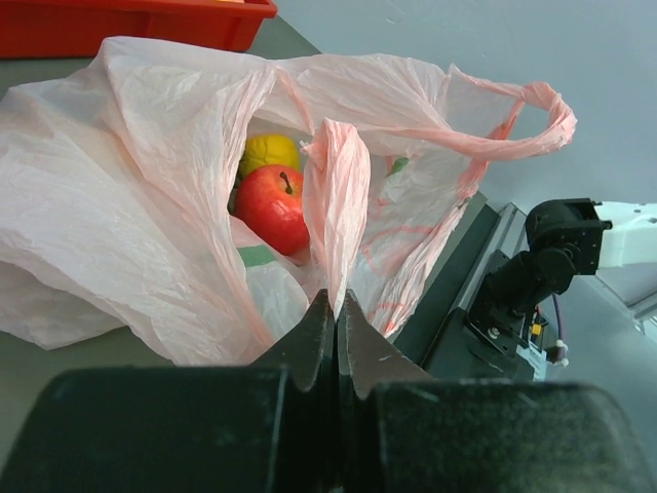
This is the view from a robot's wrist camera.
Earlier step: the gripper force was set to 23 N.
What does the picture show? A gripper holds the edge of an open, thin plastic bag with a red apple and a yellow item inside, on a grey surface.
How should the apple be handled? Grip it gently to avoid bruising.
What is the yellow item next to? The red apple, inside the plastic bag.
Can you tell how much farther the camera is from the red apple at (272, 205) than from the spot at pixel (70, 261) in m? about 0.153 m
Find the distance between the spot at pixel (217, 113) and the camera. In m, please. about 0.218 m
Which has the lower depth value, the spot at pixel (35, 178) or the spot at pixel (283, 173)? the spot at pixel (35, 178)
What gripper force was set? 23 N
Checking: how far is the spot at pixel (167, 136) from my camera right now in m? about 0.217 m
